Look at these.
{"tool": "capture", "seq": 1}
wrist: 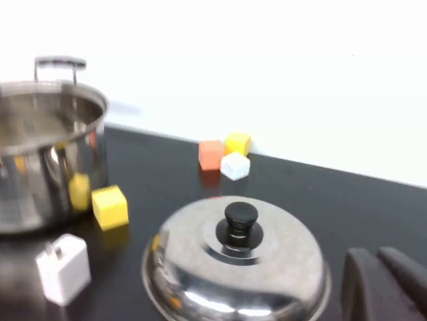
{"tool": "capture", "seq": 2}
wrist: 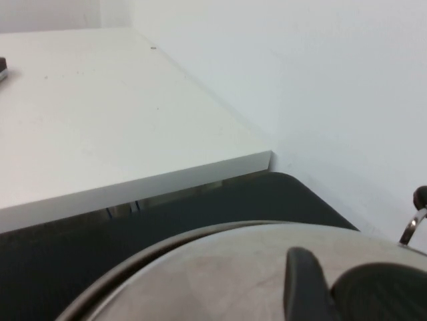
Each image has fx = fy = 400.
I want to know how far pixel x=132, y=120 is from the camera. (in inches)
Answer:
23.1 inches or so.
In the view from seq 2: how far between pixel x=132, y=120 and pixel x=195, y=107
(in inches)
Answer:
Best guess: 4.2 inches.
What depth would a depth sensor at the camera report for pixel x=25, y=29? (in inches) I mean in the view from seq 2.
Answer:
About 39.9 inches.
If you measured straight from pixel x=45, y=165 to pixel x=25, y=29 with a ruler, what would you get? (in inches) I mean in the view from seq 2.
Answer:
It comes to 27.1 inches.
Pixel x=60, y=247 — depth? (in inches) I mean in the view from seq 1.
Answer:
Around 16.8 inches.
